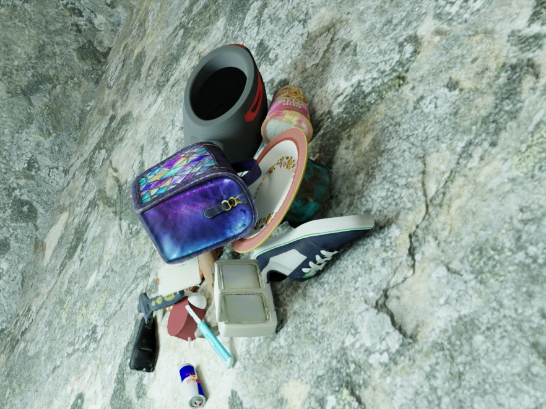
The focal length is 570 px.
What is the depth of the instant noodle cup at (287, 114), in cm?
110.4
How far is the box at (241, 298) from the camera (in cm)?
92.4
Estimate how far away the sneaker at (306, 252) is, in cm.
87.3
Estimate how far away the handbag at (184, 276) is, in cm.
124.9
